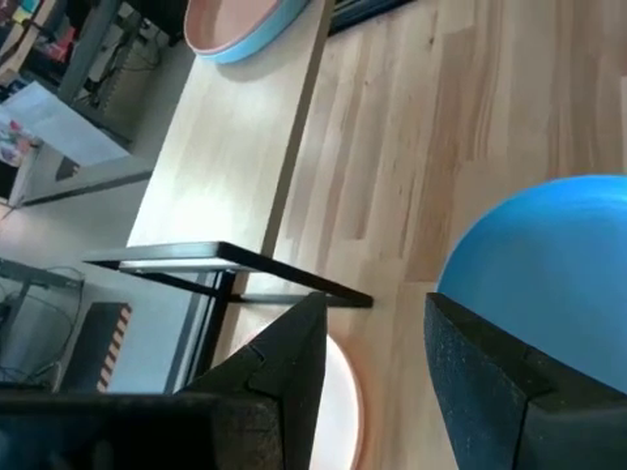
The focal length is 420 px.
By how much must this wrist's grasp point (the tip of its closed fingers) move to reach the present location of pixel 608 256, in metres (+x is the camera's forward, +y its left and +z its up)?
(0.170, -0.187, 0.005)

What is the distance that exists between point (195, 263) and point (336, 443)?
0.20 meters

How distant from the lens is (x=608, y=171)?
30.4 centimetres

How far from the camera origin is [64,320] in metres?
2.79

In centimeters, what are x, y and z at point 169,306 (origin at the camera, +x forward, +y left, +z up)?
(214.6, 71.2, -35.4)

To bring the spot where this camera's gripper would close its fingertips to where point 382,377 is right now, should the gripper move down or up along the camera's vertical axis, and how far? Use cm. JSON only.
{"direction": "down", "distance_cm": 10.3}

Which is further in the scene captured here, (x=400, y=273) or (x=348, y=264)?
(x=348, y=264)

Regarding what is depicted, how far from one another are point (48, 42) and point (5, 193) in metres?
1.97

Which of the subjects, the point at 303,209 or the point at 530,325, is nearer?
the point at 530,325

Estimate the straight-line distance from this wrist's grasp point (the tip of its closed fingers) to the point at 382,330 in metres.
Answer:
0.28

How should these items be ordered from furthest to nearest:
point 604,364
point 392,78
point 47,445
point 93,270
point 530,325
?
point 93,270, point 392,78, point 530,325, point 604,364, point 47,445

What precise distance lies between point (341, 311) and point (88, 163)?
146.45 inches

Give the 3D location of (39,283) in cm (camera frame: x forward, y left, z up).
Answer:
(287.0, 178.5, -32.1)

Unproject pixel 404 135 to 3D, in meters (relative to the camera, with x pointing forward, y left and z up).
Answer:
(0.451, -0.098, 0.108)

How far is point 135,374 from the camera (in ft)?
6.91

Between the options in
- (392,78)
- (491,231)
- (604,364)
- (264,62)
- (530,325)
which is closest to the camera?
(604,364)

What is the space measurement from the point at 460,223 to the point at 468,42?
214 mm

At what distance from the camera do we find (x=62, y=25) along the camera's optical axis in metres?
3.08

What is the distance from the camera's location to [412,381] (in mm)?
341

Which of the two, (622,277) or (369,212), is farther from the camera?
(369,212)

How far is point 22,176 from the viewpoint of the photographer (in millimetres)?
4473

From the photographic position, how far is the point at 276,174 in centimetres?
31.6

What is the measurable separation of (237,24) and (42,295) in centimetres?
309.3

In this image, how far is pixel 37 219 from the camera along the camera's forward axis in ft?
13.30

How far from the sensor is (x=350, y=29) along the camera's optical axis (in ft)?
1.94

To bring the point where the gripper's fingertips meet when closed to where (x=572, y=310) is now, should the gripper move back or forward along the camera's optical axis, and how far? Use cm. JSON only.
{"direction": "forward", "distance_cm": 17.3}

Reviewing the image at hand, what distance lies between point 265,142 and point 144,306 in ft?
7.16
